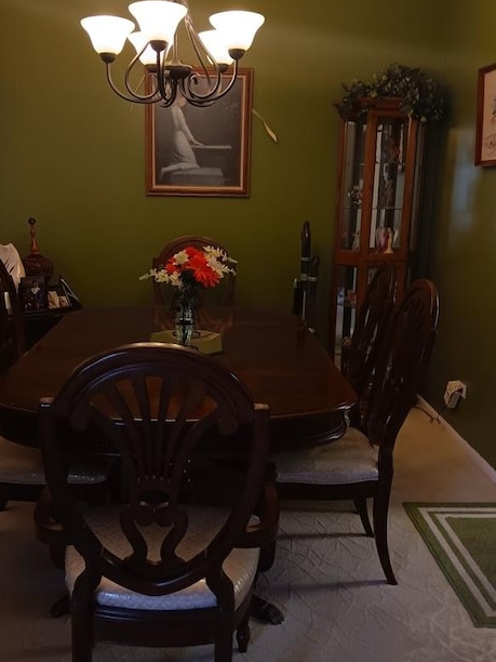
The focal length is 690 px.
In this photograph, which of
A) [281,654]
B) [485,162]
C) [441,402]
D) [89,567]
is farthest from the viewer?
[441,402]

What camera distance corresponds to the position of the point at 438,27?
3908 mm

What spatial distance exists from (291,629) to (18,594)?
88cm

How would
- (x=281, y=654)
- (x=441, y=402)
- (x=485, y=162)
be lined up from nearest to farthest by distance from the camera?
1. (x=281, y=654)
2. (x=485, y=162)
3. (x=441, y=402)

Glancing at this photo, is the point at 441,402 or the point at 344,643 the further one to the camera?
the point at 441,402

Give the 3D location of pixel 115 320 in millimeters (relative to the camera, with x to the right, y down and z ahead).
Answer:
(-566, -44, 2910)

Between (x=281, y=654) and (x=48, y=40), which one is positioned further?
(x=48, y=40)

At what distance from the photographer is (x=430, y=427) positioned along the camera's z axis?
382 cm

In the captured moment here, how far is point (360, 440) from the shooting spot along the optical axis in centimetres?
237

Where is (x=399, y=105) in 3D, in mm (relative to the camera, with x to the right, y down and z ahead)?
(786, -1173, 3613)

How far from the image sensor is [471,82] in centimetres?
354

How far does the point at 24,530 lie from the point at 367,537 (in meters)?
1.31

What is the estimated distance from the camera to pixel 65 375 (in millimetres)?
2144

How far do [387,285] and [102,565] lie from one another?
1.62m

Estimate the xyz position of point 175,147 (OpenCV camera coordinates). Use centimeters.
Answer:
(-41, -105, 391)

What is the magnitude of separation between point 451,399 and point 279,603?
5.84ft

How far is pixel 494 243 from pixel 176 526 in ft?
7.74

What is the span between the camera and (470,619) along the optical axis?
218 cm

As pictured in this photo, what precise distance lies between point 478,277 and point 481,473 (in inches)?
37.1

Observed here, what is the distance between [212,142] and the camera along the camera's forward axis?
3.92 meters

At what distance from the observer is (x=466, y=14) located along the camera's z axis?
3606mm

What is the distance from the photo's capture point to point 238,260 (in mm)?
4057

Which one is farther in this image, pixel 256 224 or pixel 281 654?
pixel 256 224
